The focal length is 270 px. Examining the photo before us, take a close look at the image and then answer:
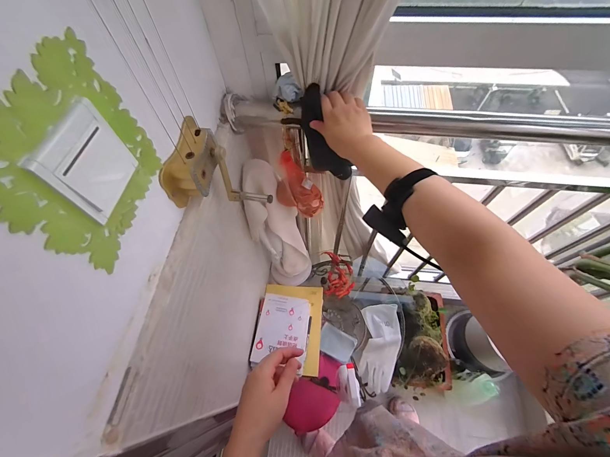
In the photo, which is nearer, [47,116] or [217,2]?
[47,116]

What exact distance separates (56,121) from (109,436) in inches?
12.86

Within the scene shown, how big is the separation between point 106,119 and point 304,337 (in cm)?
78.1

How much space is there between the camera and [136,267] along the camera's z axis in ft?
1.398

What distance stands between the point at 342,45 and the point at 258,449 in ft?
1.973

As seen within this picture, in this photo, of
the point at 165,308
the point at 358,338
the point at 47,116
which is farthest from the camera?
the point at 358,338

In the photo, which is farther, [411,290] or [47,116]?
[411,290]

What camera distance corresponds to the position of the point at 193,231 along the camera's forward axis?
421 mm

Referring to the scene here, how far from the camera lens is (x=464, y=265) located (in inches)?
11.10

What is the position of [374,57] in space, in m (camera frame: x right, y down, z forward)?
(0.119, -0.295, 0.462)

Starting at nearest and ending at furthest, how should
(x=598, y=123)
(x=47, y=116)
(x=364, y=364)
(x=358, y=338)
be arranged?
(x=47, y=116) → (x=598, y=123) → (x=364, y=364) → (x=358, y=338)

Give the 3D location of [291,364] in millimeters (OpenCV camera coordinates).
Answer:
(-20, 206, 408)

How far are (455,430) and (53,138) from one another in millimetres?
1674

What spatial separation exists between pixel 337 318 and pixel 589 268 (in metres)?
0.999

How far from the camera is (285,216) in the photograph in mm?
743

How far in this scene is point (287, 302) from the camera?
888 mm

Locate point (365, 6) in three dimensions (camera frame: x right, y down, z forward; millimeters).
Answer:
(89, -325, 393)

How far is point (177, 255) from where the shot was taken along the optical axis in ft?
1.302

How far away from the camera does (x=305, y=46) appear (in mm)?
444

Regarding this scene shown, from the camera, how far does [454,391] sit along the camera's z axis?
1.194m

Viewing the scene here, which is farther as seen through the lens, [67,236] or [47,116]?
[67,236]

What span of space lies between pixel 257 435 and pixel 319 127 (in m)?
0.490

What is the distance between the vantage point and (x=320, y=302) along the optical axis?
956 millimetres
